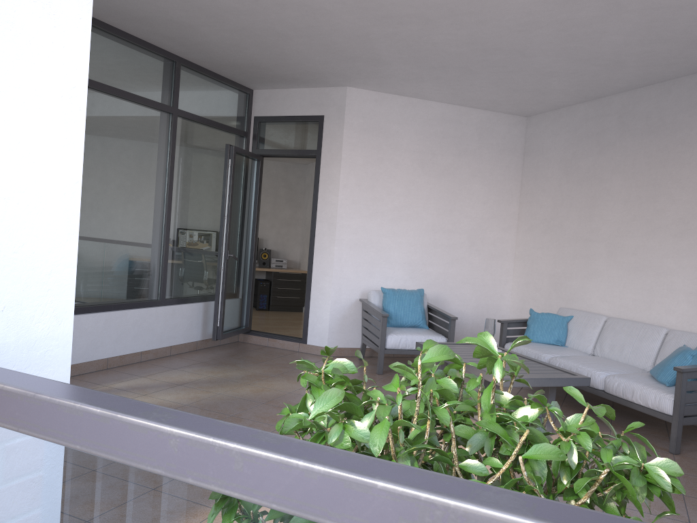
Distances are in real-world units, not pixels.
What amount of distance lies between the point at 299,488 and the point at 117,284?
17.1ft

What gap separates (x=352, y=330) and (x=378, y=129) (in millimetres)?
2211

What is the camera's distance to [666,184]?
17.3 feet

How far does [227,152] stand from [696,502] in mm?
4893

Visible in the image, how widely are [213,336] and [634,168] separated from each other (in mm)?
4421

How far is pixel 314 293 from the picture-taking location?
6.59m

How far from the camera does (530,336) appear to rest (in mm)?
5963

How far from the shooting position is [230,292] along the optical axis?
255 inches

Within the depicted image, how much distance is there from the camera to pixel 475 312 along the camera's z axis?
23.4 feet

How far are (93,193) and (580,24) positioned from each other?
3971 millimetres

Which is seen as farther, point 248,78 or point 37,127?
point 248,78

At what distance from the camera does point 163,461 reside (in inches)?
23.0

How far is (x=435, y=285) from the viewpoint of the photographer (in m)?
6.93

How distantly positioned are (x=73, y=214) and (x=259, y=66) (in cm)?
511

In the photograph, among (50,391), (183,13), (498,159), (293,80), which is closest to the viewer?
(50,391)

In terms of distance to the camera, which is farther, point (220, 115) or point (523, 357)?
point (220, 115)

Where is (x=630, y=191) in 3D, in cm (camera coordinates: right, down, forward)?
(264, -65, 565)

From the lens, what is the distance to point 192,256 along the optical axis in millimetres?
6232

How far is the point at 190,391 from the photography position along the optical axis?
15.6ft

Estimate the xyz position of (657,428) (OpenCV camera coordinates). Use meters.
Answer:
(2.43, 1.31, 4.74)

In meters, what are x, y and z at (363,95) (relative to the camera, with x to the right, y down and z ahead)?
(0.16, -1.78, 6.49)

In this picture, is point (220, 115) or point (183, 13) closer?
point (183, 13)

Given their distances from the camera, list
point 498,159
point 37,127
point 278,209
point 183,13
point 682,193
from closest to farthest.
point 37,127, point 183,13, point 682,193, point 498,159, point 278,209
